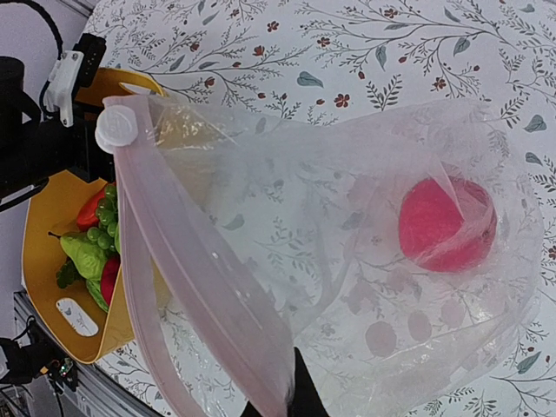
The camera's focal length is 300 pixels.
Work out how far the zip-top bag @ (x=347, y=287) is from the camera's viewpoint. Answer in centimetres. 27.2
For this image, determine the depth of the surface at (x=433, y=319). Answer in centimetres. 24.7
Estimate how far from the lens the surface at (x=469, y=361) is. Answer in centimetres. 22.9
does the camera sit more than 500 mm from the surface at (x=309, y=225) nope
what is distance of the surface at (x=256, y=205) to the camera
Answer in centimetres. 28.2
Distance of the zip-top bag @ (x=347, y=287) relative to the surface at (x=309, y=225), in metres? 0.070
